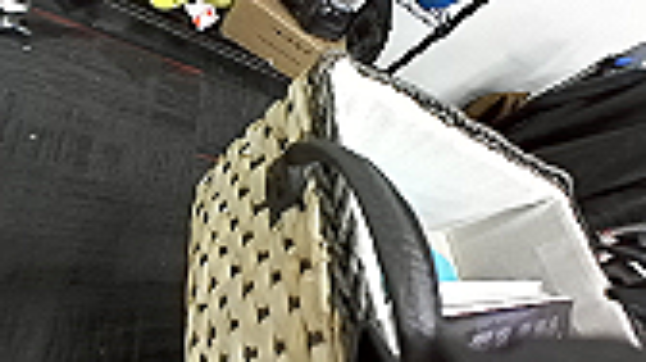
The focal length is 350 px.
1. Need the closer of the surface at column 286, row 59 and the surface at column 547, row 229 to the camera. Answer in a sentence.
The surface at column 547, row 229 is closer.
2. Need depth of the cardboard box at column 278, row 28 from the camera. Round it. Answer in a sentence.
The camera is 90 cm from the cardboard box at column 278, row 28.
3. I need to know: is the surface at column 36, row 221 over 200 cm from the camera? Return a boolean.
False
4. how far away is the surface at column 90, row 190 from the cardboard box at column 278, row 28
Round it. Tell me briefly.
Somewhere around 61 cm.
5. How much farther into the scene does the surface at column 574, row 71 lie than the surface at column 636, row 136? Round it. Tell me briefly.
Estimated 51 cm.
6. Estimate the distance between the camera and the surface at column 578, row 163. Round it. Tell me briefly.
Depth: 127 cm.
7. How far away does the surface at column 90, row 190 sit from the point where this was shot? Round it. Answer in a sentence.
The depth is 79 cm.
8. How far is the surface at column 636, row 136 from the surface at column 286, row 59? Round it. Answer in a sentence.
They're about 120 cm apart.
